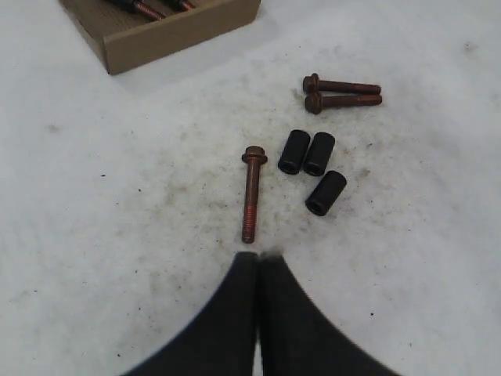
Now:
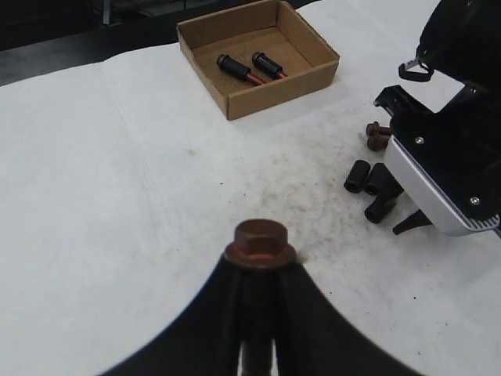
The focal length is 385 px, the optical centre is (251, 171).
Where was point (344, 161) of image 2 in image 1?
[277, 130]
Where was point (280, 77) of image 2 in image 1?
[185, 8]
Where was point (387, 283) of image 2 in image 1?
[336, 299]
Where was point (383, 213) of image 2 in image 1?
[329, 202]
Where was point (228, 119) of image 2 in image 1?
[111, 73]
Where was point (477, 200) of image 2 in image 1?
moved
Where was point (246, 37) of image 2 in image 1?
out of view
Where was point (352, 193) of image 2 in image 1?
[289, 175]
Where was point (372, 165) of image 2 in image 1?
[312, 135]
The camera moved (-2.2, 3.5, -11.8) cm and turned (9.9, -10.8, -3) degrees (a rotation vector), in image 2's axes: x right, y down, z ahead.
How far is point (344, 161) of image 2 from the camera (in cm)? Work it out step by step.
Match in image 1: (277, 130)
Lens distortion: small
Corrected for the turn = (277, 130) rotated by (-9.9, 10.8, 3) degrees = (352, 200)
Parallax in y = 200 - 161 = 39 px
Pixels from centre = 200 - 171 = 29 px
Depth = (focal length * move down - pixels from centre * move ahead) / parallax = (385 * 3.5 - 29 * (-11.8)) / 39 = (1347.5 - (-342.2)) / 39 = 1689.7 / 39 = 43.3 cm
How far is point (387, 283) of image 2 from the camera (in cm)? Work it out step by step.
Match in image 1: (336, 299)
Lens distortion: small
Corrected for the turn = (336, 299) rotated by (-9.9, 10.8, 3) degrees = (417, 397)
Parallax in y = 397 - 283 = 114 px
Pixels from centre = 397 - 171 = 226 px
Depth = (focal length * move down - pixels from centre * move ahead) / parallax = (385 * 3.5 - 226 * (-11.8)) / 114 = (1347.5 - (-2666.8)) / 114 = 4014.3 / 114 = 35.2 cm
